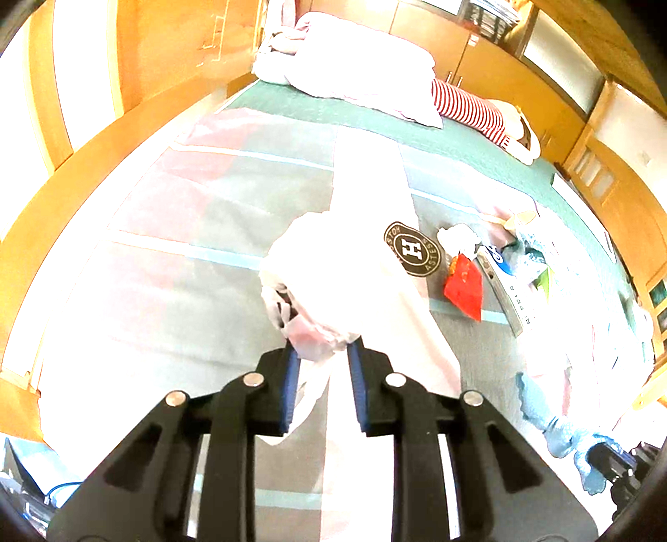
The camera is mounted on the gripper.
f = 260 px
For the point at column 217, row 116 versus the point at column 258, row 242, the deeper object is the point at column 217, row 116.
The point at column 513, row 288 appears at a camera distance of 275 millimetres.
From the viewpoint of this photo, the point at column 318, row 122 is 488 millimetres away.
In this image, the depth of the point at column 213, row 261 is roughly 241 millimetres.
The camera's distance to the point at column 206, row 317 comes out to 207 millimetres.
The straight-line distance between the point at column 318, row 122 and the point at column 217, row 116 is 214 millimetres.
